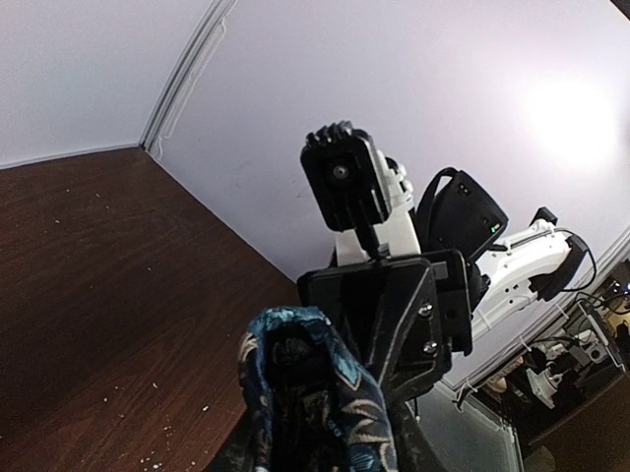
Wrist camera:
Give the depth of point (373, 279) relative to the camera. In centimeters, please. 15.9 cm
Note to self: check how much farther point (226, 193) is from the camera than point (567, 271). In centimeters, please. 38.2 cm
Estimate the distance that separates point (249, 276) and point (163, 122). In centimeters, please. 47.0 cm
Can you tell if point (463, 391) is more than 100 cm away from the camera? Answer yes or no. No
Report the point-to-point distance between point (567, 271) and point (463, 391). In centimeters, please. 46.4 cm
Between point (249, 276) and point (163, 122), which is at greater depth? Point (163, 122)
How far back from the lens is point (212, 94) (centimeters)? 69.1 cm
